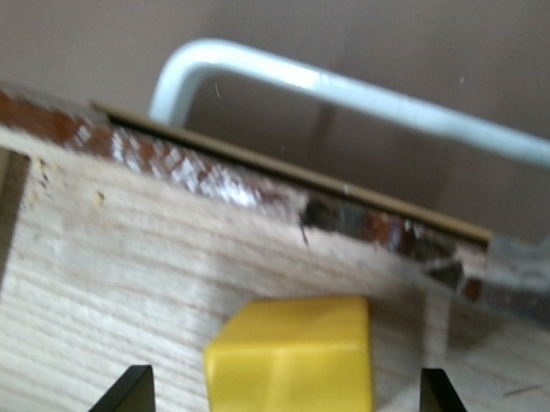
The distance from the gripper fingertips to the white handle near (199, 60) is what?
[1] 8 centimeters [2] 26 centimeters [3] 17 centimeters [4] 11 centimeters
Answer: [4]
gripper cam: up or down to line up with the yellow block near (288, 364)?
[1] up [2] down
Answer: [1]
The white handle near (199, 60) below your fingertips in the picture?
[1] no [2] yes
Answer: [1]
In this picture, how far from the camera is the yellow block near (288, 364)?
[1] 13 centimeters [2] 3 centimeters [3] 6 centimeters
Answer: [1]
